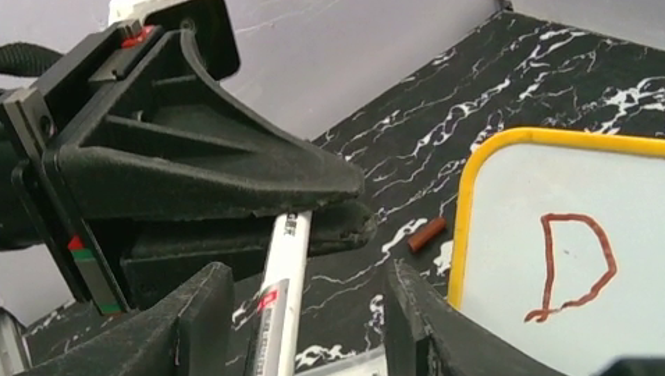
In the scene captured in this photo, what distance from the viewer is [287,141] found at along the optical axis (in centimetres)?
18.5

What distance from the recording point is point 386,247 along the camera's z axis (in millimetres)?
550

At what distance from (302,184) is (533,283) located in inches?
4.44

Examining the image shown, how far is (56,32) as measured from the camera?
22.09 inches

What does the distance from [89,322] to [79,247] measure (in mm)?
475

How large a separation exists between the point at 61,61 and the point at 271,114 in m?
0.540

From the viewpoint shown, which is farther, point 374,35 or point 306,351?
point 374,35

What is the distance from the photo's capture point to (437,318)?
0.336 feet

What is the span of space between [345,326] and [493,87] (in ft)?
1.132

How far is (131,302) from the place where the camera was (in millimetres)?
189

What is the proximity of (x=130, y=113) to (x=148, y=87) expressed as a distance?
0.017 m

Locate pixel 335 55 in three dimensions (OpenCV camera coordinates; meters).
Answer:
(0.004, -0.164, 0.752)

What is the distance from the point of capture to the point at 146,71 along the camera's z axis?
0.204 metres

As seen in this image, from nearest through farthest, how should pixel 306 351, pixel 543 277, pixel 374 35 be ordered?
pixel 543 277 → pixel 306 351 → pixel 374 35

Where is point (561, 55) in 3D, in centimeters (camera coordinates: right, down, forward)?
(26.4, -15.3, 69.6)

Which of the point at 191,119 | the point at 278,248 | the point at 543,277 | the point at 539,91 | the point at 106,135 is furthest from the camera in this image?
the point at 539,91

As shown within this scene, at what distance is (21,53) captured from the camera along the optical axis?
0.234 metres

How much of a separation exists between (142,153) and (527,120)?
0.518 metres

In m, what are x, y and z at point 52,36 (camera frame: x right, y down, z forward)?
(-0.259, -0.139, 0.560)

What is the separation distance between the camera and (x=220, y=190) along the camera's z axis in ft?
0.540

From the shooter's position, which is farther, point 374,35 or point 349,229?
point 374,35

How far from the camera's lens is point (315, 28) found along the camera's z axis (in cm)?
72.0

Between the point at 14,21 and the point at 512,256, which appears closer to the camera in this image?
the point at 512,256
